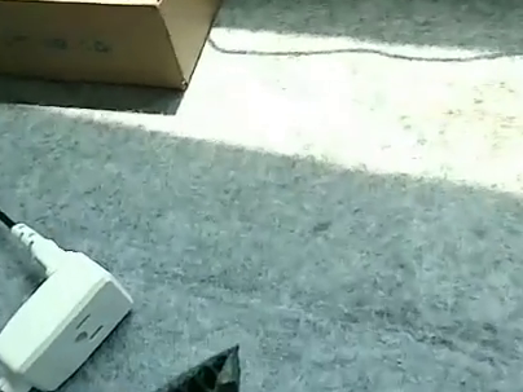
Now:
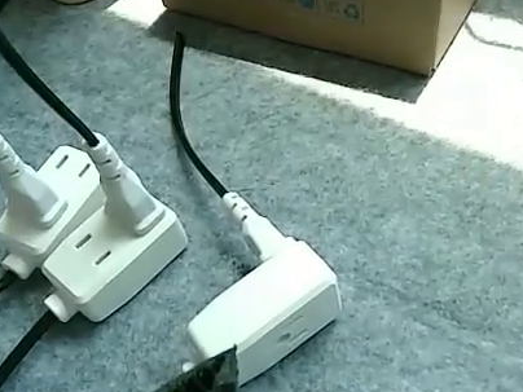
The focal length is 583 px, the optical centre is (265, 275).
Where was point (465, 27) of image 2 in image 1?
[208, 42]
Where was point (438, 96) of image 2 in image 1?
[194, 104]
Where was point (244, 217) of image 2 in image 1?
[31, 243]
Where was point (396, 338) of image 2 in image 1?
[183, 314]
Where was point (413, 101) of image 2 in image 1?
[173, 113]
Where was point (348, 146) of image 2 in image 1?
[124, 162]
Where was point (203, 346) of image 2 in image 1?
[8, 362]
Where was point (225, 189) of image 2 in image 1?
[14, 222]
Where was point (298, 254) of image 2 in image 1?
[77, 263]
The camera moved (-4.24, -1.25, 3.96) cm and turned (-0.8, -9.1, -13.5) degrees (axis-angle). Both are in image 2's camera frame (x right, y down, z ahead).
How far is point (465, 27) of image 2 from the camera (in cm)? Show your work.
Match in image 1: (208, 42)
Lens distortion: small
Without the rotation = (208, 42) rotated by (0.8, 9.1, 13.5) degrees = (357, 35)
Disparity in x = 357 - 465 = -108 px
Pixels from centre = 357 - 265 = 92 px
Depth = (focal length * move right - pixels from centre * move ahead) / disparity = (583 * (-4.24) - 92 * 3.96) / (-108) = (-2471.92 - 364.32) / (-108) = -2836.24 / (-108) = 26.3 cm
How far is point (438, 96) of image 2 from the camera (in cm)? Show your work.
Match in image 1: (194, 104)
Lens distortion: small
Without the rotation = (194, 104) rotated by (0.8, 9.1, 13.5) degrees = (329, 94)
Disparity in x = 329 - 438 = -109 px
Pixels from centre = 329 - 265 = 64 px
Depth = (focal length * move right - pixels from centre * move ahead) / disparity = (583 * (-4.24) - 64 * 3.96) / (-109) = (-2471.92 - 253.44) / (-109) = -2725.36 / (-109) = 25.0 cm
